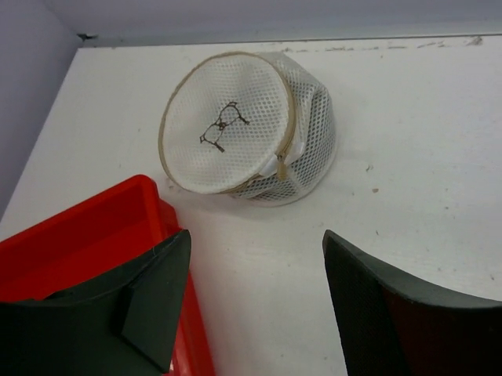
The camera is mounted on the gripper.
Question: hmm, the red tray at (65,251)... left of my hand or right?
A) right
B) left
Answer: B

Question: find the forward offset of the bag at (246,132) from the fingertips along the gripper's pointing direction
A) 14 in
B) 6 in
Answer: B

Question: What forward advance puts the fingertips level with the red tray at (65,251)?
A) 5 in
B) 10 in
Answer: A

